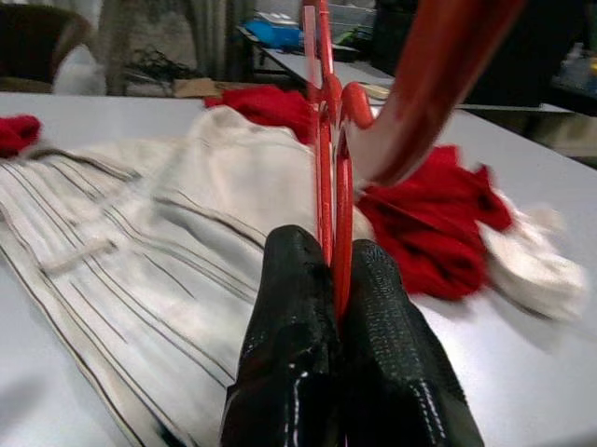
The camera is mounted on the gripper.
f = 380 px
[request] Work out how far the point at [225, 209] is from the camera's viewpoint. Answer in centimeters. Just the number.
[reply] 26.8
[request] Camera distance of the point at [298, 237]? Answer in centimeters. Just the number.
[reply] 8.2
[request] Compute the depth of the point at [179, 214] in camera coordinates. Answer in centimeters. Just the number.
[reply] 26.6
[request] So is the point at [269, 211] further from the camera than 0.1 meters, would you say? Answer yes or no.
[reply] yes
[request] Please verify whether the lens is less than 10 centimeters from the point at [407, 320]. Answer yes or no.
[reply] yes
